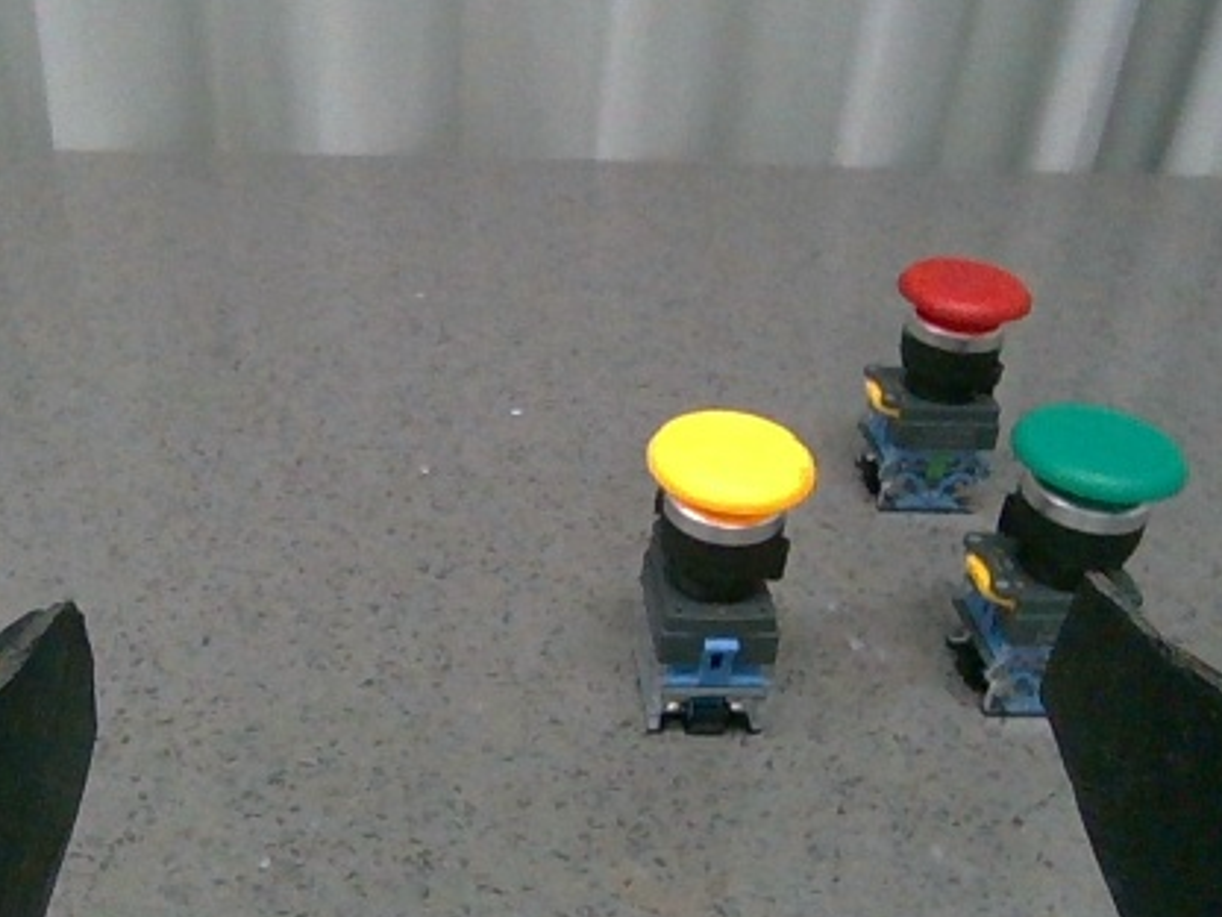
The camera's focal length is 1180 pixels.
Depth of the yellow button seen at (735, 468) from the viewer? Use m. Approximately 0.266 m.
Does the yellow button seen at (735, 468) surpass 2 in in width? No.
